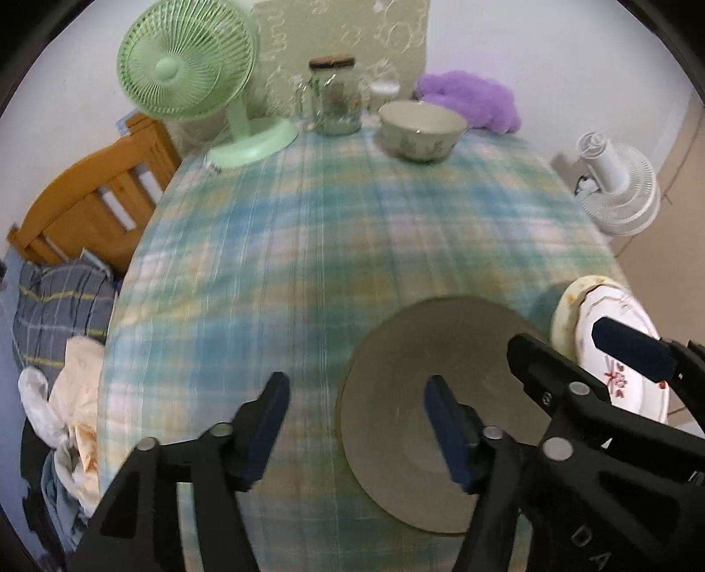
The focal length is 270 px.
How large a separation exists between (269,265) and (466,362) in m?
0.207

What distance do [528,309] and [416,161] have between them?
0.258 meters

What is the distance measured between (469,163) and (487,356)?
13.45 inches

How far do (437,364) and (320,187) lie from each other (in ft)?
0.893

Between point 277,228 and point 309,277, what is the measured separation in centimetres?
8.3

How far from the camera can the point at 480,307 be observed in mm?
141

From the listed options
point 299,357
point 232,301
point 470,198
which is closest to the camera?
point 299,357

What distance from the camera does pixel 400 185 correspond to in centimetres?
31.8

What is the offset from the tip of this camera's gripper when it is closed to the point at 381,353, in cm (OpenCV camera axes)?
(1.3, -1.1, 0.4)

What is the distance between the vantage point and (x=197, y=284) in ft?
0.840

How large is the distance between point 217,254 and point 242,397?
0.165 m

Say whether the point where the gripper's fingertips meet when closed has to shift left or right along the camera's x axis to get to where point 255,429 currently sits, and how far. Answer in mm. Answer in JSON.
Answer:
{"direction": "left", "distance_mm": 31}

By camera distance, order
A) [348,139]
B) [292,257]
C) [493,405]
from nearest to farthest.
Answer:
[493,405], [292,257], [348,139]

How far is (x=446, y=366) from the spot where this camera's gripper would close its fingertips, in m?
0.051

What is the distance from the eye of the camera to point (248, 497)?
0.162 meters

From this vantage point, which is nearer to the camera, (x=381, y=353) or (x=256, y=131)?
(x=381, y=353)

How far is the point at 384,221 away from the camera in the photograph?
28.6cm

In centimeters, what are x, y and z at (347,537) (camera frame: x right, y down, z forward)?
(-0.6, 17.2, 14.7)

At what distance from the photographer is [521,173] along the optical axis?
344 millimetres

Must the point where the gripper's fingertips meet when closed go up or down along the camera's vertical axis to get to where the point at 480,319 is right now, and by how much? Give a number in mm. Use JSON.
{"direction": "up", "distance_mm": 28}

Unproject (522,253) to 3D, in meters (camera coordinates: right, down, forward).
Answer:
(0.190, -0.061, 0.263)

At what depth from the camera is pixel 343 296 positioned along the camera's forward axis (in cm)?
24.3

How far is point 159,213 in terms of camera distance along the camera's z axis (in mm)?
326

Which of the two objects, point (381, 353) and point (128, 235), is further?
point (128, 235)

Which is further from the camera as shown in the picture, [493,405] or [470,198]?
[470,198]

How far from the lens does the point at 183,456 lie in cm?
6.0

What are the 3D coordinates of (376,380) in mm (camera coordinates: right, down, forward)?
(10, 36, 129)
